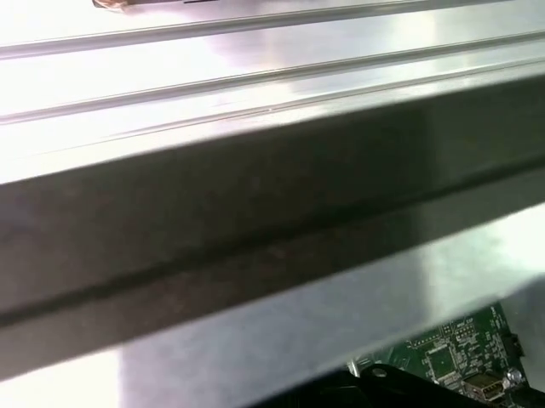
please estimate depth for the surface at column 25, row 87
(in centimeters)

18.5 cm

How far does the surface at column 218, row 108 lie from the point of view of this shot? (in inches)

8.2 in

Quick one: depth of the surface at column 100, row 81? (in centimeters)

19.5 cm

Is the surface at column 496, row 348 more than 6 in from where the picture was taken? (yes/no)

yes

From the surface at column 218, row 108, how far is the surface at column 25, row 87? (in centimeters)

10.6 cm

